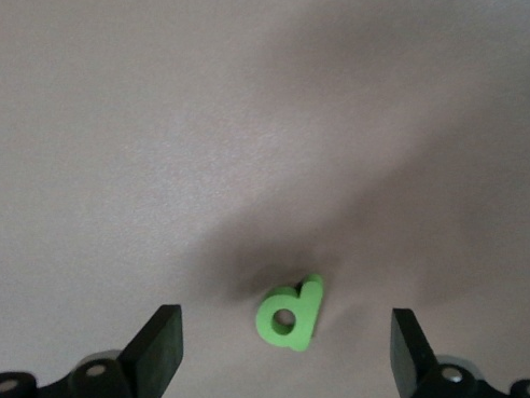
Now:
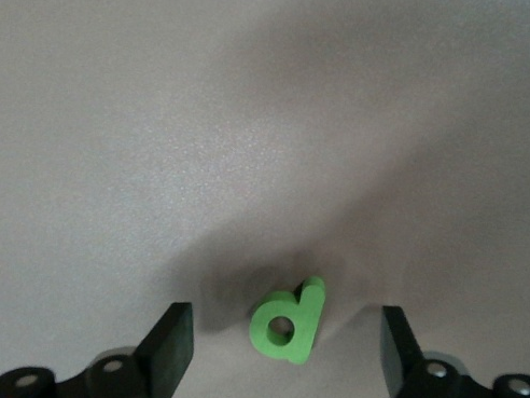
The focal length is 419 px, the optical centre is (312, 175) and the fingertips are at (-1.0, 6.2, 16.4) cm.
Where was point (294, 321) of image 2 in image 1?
[295, 313]
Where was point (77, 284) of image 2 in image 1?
[103, 280]
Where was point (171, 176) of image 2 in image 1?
[187, 184]
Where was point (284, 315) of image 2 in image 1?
[287, 308]
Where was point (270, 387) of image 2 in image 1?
[275, 373]
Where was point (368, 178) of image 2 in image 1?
[361, 186]
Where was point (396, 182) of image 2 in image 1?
[386, 190]
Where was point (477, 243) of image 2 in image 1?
[460, 243]
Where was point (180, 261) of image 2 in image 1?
[194, 260]
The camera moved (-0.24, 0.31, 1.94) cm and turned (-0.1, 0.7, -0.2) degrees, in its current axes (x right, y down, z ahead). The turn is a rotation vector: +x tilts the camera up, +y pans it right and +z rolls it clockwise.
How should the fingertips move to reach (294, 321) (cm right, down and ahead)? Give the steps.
Same point in image 1: (295, 313)
Lens distortion: small
With the camera's turn undone = (295, 313) rotated by (0.1, -0.7, 0.2) degrees = (289, 312)
Shift in y = 312 - 321 = -9 px, too small to triangulate
Estimated depth ≈ 15.1 cm
Right of the camera = (x - centre x) · depth / focal length = (294 - 312) · 15.1 / 419 = -0.6 cm
Down from the camera = (y - centre y) · depth / focal length = (321 - 175) · 15.1 / 419 = 5.3 cm
Offset = (right, down, depth) - fingertips = (-0.6, 5.3, 15.1) - (-1.0, 6.2, 16.4) = (0.4, -0.9, -1.3) cm
Between the fingers? maybe
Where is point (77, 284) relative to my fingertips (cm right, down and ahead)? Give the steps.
Same point in image 1: (103, 280)
Lens distortion: small
With the camera's turn undone = (103, 280) rotated by (0.1, -0.7, 0.2) degrees = (96, 279)
Shift in x = 96 - 77 = 19 px
Pixels from centre = 96 - 312 = -216 px
Depth = (focal length · move right - pixels from centre · move ahead) / shift = (419 · (-0.24) - (-216) · 1.94) / 19 = (-100.56 - (-419.04)) / 19 = 318.48 / 19 = 16.8 cm
Right of the camera = (x - centre x) · depth / focal length = (77 - 312) · 16.8 / 419 = -9.4 cm
Down from the camera = (y - centre y) · depth / focal length = (284 - 175) · 16.8 / 419 = 4.4 cm
Offset = (right, down, depth) - fingertips = (-9.4, 4.4, 16.8) - (-1.0, 6.2, 16.4) = (-8.4, -1.8, 0.4) cm
Between the fingers? no
